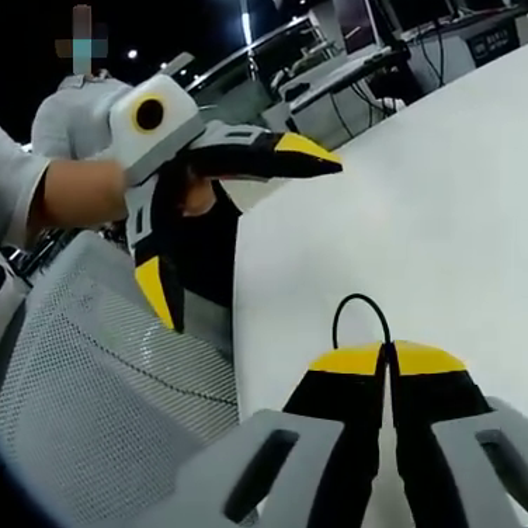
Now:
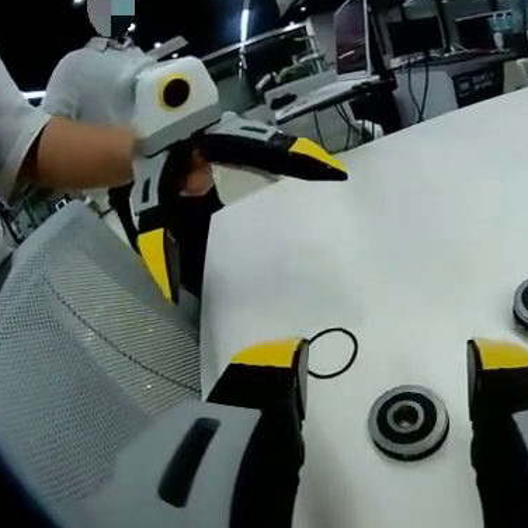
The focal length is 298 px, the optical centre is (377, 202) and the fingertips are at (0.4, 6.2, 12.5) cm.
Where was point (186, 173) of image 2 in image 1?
[184, 192]
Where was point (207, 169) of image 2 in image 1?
[205, 183]
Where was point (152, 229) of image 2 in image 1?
[147, 260]
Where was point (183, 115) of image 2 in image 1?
[163, 136]
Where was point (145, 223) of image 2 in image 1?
[140, 255]
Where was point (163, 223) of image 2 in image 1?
[158, 251]
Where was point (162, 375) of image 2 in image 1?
[194, 397]
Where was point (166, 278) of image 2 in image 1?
[166, 308]
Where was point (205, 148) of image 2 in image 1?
[196, 163]
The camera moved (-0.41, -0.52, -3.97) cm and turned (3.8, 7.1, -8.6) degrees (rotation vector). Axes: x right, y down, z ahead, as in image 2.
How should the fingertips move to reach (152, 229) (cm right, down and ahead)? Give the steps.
In image 1: (147, 260)
Lens distortion: too large to triangulate
Depth ≈ 14.7 cm
Right of the camera ≈ -14.1 cm
Down from the camera ≈ 1.7 cm
From the fingertips = (right, down, depth) − fingertips = (-14.1, 1.7, 14.7) − (0.4, 6.2, 12.5) = (-14.5, -4.5, 2.2) cm
Between the fingers? no
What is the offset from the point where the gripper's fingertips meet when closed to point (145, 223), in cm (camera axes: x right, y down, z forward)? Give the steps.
In image 1: (140, 255)
Lens distortion: too large to triangulate
Depth ≈ 14.8 cm
Right of the camera ≈ -14.9 cm
Down from the camera ≈ 1.4 cm
From the fingertips = (right, down, depth) − fingertips = (-14.9, 1.4, 14.8) − (0.4, 6.2, 12.5) = (-15.3, -4.8, 2.3) cm
Between the fingers? no
